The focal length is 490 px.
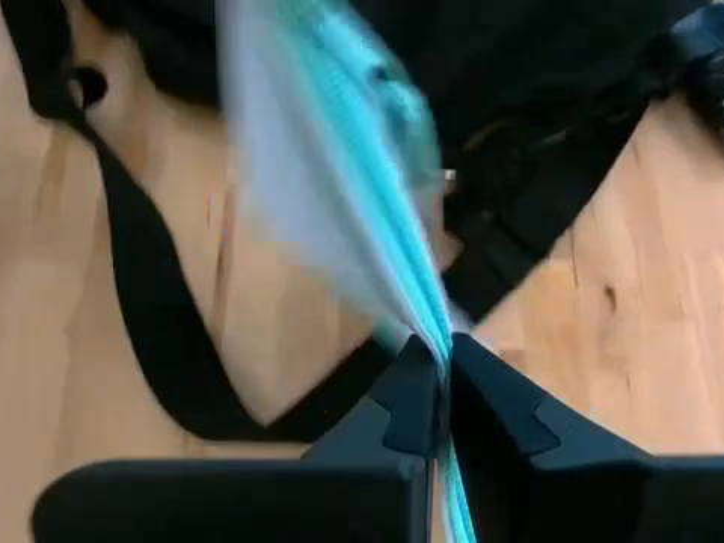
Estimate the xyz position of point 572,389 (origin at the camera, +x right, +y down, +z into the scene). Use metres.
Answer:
(0.145, 0.082, 0.326)

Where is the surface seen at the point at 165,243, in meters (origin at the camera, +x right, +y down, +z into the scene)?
(-0.138, -0.020, 0.356)

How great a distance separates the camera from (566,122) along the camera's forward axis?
36.3cm

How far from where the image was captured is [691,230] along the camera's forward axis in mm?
367

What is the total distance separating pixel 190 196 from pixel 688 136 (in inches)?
16.08

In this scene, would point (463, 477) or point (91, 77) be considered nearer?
point (463, 477)

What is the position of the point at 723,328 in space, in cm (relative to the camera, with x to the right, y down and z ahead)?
(26.8, 4.2, 34.1)

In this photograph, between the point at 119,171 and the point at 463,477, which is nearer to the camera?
the point at 463,477

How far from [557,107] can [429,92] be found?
9.7cm

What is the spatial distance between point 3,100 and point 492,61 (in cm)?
37.6

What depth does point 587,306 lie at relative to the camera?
0.346 meters

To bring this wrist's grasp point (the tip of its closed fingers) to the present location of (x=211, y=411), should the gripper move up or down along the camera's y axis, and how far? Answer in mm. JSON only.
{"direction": "down", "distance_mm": 70}

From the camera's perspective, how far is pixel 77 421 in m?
0.320

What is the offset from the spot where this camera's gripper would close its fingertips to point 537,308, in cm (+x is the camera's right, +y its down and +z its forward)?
(10.9, 0.8, 23.7)

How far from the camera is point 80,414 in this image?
1.054ft

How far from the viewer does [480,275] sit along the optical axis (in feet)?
1.141

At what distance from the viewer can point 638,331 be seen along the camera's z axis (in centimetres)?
34.0

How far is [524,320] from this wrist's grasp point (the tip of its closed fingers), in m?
0.254

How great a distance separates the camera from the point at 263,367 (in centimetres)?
33.2

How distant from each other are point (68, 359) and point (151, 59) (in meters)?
0.213

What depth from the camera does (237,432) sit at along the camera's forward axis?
0.314m

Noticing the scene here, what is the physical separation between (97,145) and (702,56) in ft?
1.578

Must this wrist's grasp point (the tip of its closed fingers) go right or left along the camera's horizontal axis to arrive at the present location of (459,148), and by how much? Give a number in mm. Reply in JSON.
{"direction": "right", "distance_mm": 56}

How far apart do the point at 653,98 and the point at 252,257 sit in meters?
0.362

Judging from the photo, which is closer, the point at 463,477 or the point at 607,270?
the point at 463,477
